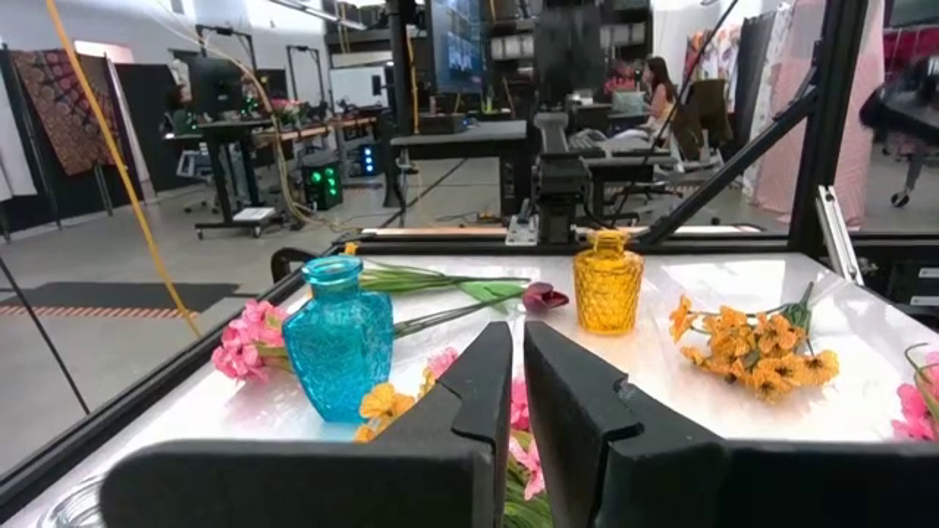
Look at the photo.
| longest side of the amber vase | 0.108 meters. |
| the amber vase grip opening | 0.065 meters. |
